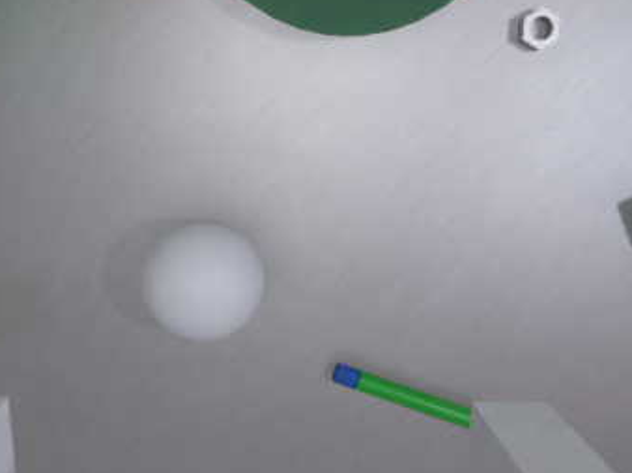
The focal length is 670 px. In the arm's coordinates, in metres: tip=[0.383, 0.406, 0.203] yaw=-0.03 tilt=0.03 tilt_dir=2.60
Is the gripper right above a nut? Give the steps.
Nut: pixel (550, 28)
Spot straight below the gripper: (269, 243)
Offset right in the image ~ 0.127 m
Offset up in the image ~ 0.102 m
Image right, in the arm's axes = (cos(yaw), sin(yaw)) = (cos(-0.03), sin(-0.03)) = (1.000, -0.030)
Image up, in the arm's axes = (-sin(yaw), cos(yaw)) = (0.030, 1.000)
Move = offset right * image right + offset up * image up = 0.127 * (1.000, -0.030) + 0.102 * (0.030, 1.000) = (0.130, 0.098) m
Target = tip + move = (0.383, 0.406) + (0.130, 0.098) = (0.513, 0.504) m
Length of the move = sqrt(0.130**2 + 0.098**2) = 0.163 m
Lined up (within 0.02 m)? 0.163 >= 0.02, so no
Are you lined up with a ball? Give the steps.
Ball: pixel (202, 281)
Spot straight below the gripper: (269, 243)
Offset right in the image ~ -0.028 m
Offset up in the image ~ -0.007 m
Image right, in the arm's axes = (cos(yaw), sin(yaw)) = (cos(-0.03), sin(-0.03)) = (1.000, -0.030)
Image up, in the arm's axes = (-sin(yaw), cos(yaw)) = (0.030, 1.000)
Move = offset right * image right + offset up * image up = -0.028 * (1.000, -0.030) + (-0.007) * (0.030, 1.000) = (-0.028, -0.006) m
Target = tip + move = (0.383, 0.406) + (-0.028, -0.006) = (0.355, 0.400) m
Length of the move = sqrt((-0.028)**2 + (-0.006)**2) = 0.029 m
Lined up (within 0.02 m)? 0.029 >= 0.02, so no
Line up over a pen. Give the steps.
Pen: pixel (402, 395)
Spot straight below the gripper: (269, 243)
Offset right in the image ~ 0.069 m
Offset up in the image ~ -0.077 m
Image right, in the arm's axes = (cos(yaw), sin(yaw)) = (cos(-0.03), sin(-0.03)) = (1.000, -0.030)
Image up, in the arm's axes = (-sin(yaw), cos(yaw)) = (0.030, 1.000)
Move = offset right * image right + offset up * image up = 0.069 * (1.000, -0.030) + (-0.077) * (0.030, 1.000) = (0.067, -0.079) m
Target = tip + move = (0.383, 0.406) + (0.067, -0.079) = (0.450, 0.327) m
Length of the move = sqrt(0.067**2 + (-0.079)**2) = 0.104 m
Lined up before the move (within 0.02 m)? 0.104 >= 0.02, so no
